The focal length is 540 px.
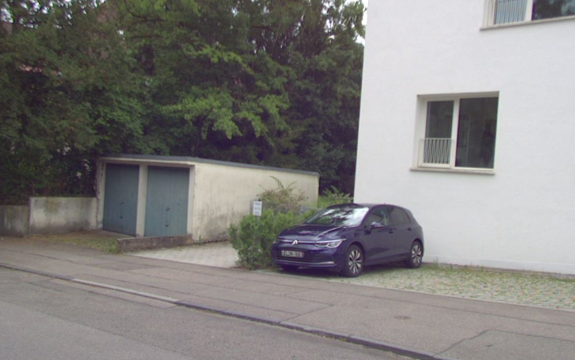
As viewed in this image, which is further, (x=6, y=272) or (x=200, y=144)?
(x=200, y=144)

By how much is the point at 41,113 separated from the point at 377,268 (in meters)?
11.9

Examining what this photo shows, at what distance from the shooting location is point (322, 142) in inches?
1038

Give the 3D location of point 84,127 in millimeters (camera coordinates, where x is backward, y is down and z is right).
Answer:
(-16043, -1550, -6153)

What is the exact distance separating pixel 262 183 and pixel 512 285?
996 centimetres

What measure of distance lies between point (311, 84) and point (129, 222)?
10843 mm

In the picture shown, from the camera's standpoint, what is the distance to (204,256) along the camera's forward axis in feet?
44.7

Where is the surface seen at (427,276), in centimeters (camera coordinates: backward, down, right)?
(-1091, 189, 281)

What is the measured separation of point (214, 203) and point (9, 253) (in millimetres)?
5818

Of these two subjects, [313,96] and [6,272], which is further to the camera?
[313,96]

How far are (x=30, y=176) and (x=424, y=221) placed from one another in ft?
40.6

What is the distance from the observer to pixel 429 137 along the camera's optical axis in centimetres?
1422

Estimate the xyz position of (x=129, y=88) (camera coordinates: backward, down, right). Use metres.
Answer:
(-18.98, -3.18, -5.65)

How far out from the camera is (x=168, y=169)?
55.4 feet

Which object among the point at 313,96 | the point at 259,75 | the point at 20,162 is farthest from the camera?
the point at 313,96

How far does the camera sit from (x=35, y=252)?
14.1 meters

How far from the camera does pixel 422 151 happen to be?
47.2 feet

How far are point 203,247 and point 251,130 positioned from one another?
8848 mm

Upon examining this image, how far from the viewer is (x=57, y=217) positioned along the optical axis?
18005 millimetres

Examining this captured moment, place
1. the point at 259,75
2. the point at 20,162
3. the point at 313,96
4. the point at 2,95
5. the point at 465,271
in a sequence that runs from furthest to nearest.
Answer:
the point at 313,96
the point at 259,75
the point at 20,162
the point at 2,95
the point at 465,271

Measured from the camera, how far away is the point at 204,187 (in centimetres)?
1609

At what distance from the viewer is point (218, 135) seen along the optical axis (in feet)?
73.8

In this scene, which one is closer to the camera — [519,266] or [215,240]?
[519,266]
